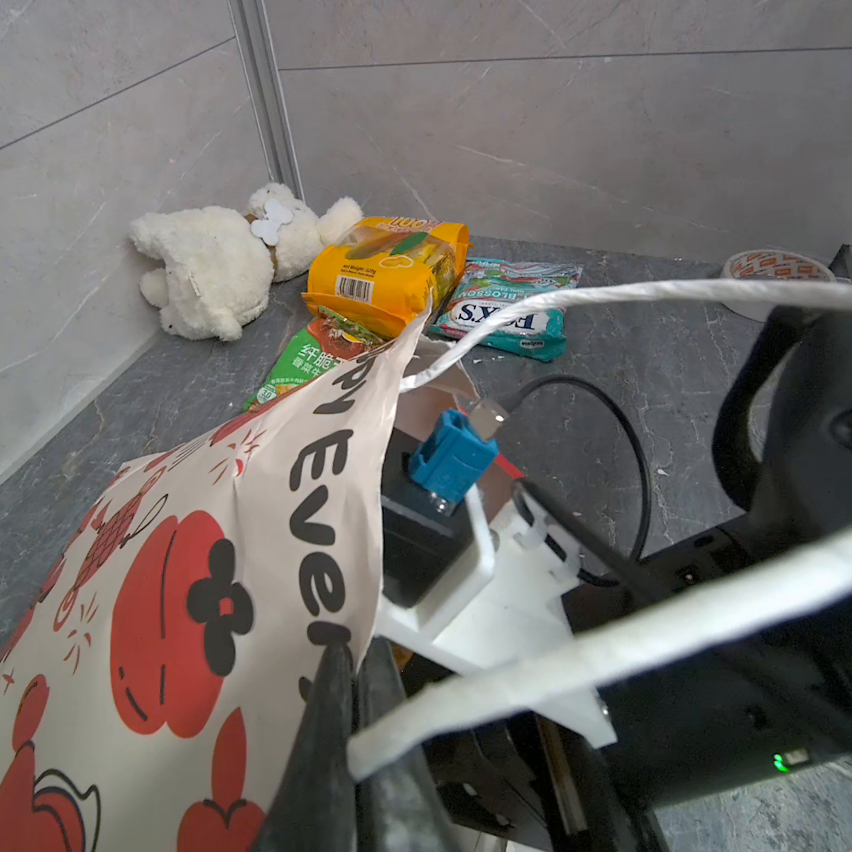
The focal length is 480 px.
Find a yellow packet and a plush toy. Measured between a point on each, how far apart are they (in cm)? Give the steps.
Yellow packet: pixel (392, 268), depth ≈ 50.2 cm
Plush toy: pixel (223, 253), depth ≈ 52.9 cm
Offset in the image plane ≈ 18.7 cm
Depth offset = 52.9 - 50.2 = 2.7 cm
Total distance = √(offset in the image plane² + depth offset²) = √(18.7² + 2.7²) = 18.9 cm
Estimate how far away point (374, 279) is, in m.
0.497
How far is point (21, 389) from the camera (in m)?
0.497
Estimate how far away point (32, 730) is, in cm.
15.4
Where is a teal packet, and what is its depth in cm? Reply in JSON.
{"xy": [497, 282], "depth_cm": 51.9}
